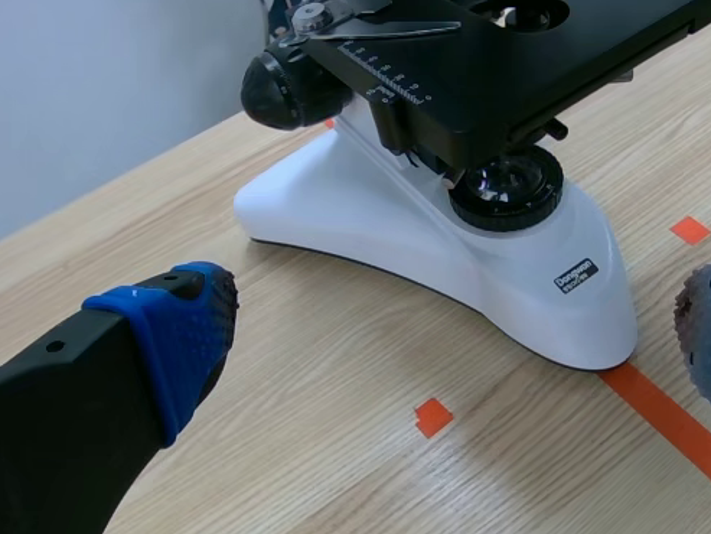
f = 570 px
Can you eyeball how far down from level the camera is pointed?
47 deg

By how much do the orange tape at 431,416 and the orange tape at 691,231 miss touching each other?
196 millimeters

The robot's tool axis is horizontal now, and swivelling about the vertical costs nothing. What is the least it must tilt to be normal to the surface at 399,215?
62 deg

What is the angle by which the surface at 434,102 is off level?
3 deg

